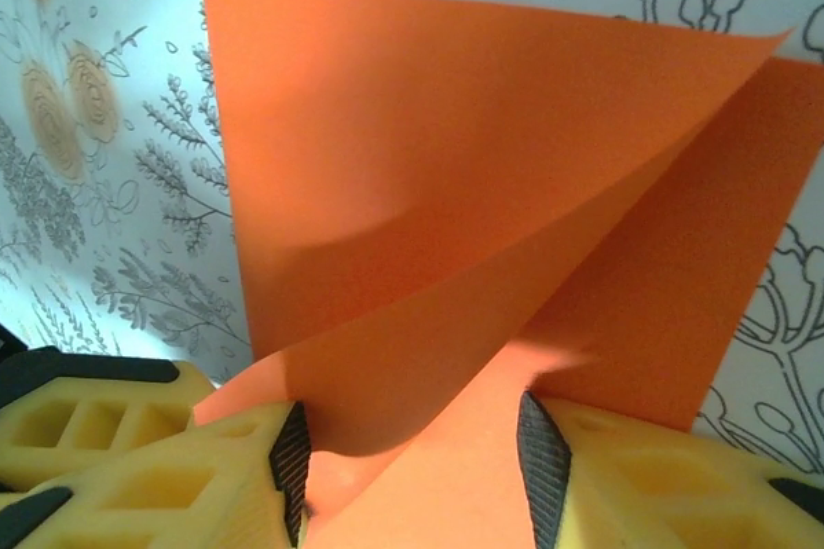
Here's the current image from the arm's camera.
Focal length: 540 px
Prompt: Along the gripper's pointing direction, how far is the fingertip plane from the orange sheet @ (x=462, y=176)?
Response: 6 millimeters

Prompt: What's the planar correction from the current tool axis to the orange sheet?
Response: 7 millimeters to the right, 43 millimeters up

